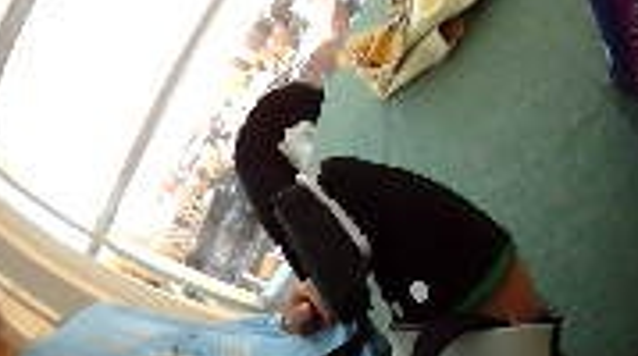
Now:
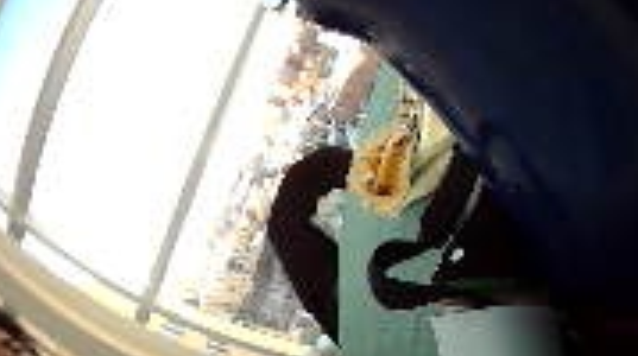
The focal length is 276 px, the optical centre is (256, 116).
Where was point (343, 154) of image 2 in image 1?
[313, 91]
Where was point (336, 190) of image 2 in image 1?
[304, 122]
